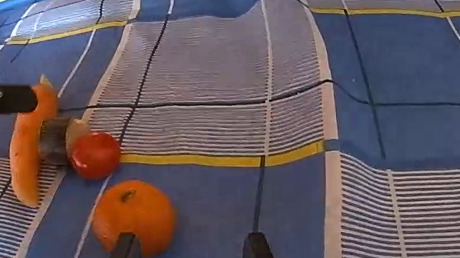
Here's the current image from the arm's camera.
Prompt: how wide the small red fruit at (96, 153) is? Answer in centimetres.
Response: 3 cm

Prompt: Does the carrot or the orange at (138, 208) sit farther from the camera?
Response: the carrot

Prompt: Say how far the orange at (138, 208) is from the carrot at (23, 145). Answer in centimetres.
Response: 12 cm

